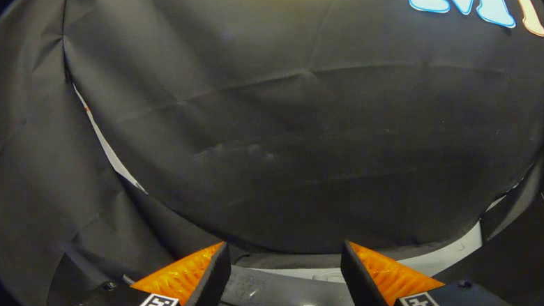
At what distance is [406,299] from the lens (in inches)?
2.27

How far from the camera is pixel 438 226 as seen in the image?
2.448 feet

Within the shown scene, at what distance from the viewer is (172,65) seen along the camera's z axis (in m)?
0.47

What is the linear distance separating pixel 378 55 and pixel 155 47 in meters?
0.53

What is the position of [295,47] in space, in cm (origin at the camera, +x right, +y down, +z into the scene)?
(5.0, -28.4, 47.7)

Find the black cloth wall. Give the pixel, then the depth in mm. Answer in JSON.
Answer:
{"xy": [311, 130], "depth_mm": 590}

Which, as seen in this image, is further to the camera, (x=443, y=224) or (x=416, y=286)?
(x=443, y=224)

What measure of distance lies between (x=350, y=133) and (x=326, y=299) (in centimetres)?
47.1

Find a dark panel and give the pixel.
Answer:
[524,249]

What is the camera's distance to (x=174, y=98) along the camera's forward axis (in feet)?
1.70

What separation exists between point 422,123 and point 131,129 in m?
0.79

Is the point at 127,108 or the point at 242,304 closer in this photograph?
the point at 242,304

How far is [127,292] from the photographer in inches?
2.50

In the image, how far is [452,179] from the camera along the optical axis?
2.007ft

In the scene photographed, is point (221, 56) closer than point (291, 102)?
Yes

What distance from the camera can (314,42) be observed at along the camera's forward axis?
46.8cm

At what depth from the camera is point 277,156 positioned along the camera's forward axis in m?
0.63

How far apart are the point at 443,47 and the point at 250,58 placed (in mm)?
500

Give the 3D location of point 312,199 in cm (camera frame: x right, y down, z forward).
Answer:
(12.8, 17.0, 71.4)
